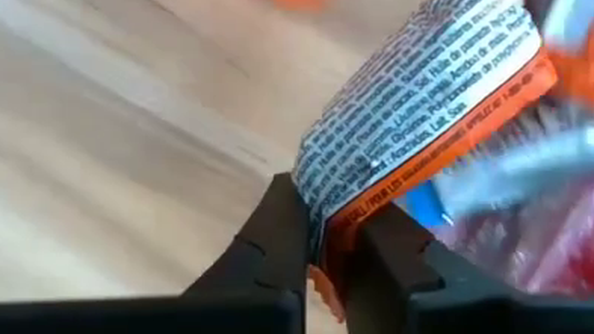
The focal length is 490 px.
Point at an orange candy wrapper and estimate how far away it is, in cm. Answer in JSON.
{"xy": [425, 89], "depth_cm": 8.3}
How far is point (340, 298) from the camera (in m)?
0.092
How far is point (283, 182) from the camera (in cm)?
10.4
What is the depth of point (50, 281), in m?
0.205
